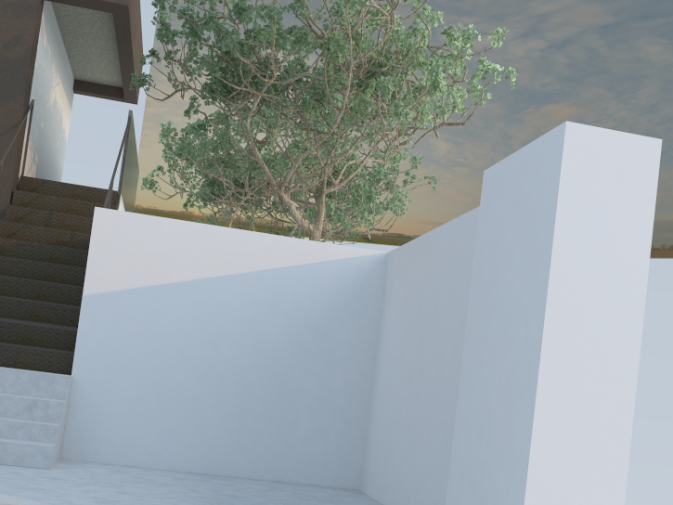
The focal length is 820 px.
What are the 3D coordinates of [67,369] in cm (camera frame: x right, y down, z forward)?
(-242, 105, 722)

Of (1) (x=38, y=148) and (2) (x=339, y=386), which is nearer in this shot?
(2) (x=339, y=386)

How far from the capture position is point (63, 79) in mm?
11972

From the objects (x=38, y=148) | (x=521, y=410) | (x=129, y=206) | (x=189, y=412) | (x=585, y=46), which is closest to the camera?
(x=521, y=410)

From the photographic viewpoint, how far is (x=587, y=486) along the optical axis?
12.0 ft

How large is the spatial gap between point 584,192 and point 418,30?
5334 millimetres

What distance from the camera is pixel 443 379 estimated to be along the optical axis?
5.75 meters

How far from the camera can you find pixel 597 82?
67.4 ft

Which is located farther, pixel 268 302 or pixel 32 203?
pixel 32 203

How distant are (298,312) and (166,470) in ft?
6.10

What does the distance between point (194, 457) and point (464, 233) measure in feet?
10.6

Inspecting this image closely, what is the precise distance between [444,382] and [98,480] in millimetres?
2675

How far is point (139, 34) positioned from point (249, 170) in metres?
2.89

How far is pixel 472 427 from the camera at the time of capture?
430cm

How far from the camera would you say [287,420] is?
7.40 m

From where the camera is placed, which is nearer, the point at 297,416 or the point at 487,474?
the point at 487,474

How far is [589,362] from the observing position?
373 centimetres

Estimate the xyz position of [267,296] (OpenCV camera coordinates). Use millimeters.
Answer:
(-631, 406, 7518)

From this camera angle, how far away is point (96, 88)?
13.1 metres

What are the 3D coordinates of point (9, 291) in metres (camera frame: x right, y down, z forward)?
(-3.20, 0.38, 7.93)

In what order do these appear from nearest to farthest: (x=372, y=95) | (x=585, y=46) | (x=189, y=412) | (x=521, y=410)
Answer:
1. (x=521, y=410)
2. (x=189, y=412)
3. (x=372, y=95)
4. (x=585, y=46)

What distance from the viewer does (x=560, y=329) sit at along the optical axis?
372 cm

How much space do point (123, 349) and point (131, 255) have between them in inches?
33.1
